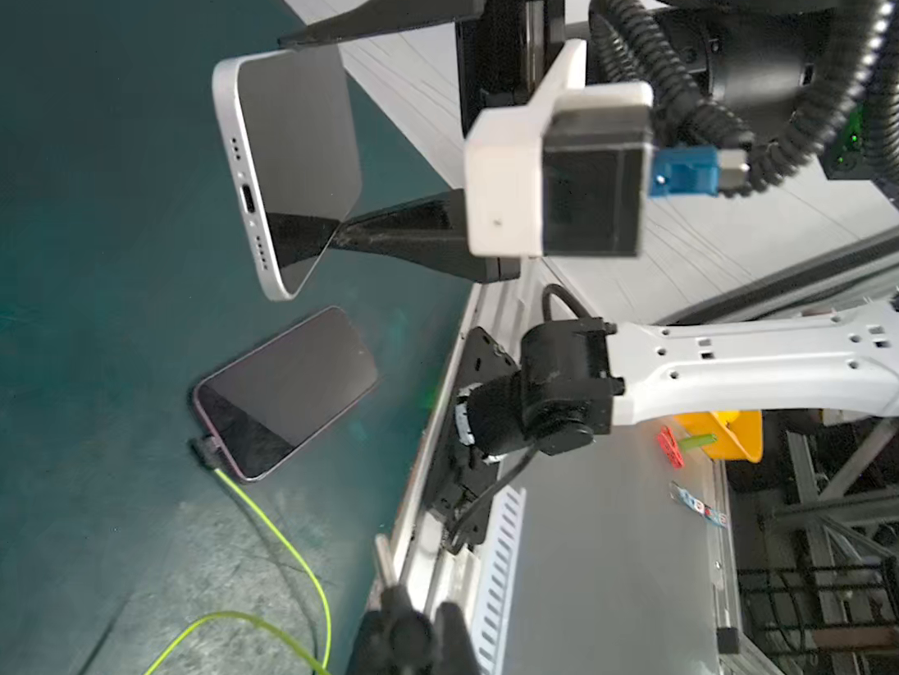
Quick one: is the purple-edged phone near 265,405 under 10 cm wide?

yes

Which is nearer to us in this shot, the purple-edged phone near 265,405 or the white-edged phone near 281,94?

the white-edged phone

